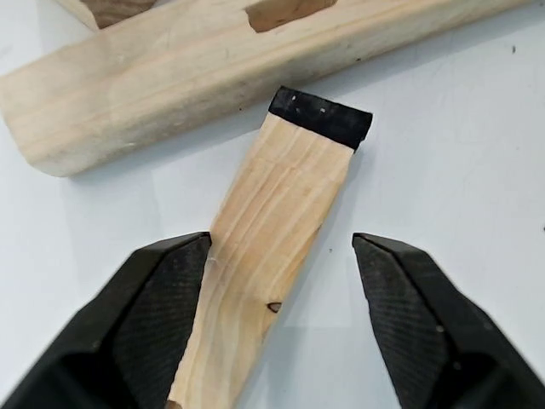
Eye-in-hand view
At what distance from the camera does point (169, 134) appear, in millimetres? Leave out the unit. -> 104
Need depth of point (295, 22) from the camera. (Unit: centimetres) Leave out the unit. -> 8.8
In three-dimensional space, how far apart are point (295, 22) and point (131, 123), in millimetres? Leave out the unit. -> 66
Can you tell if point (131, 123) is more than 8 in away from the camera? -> No.
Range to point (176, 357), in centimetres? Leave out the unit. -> 7.4
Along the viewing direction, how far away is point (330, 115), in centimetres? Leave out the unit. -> 9.5
